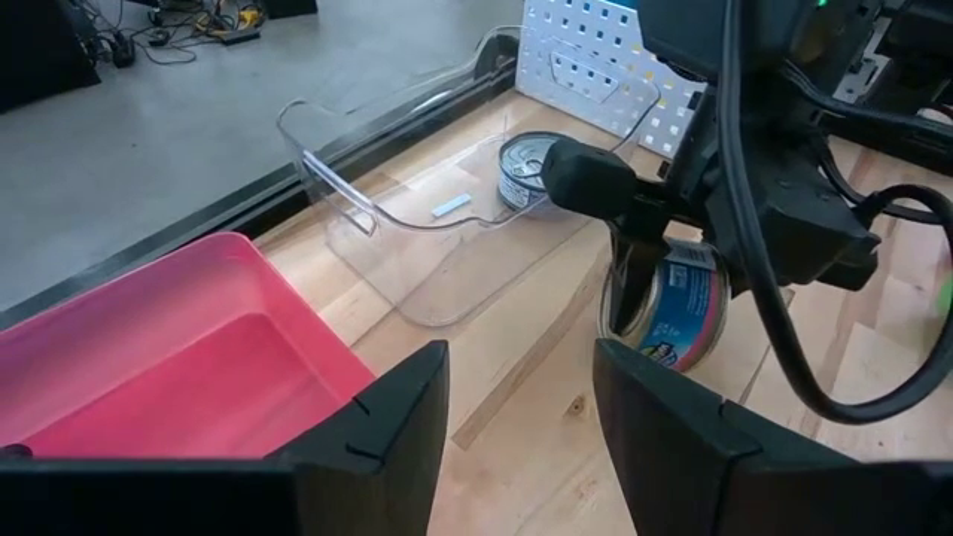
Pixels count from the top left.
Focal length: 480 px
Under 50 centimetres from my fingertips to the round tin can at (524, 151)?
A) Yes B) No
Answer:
A) Yes
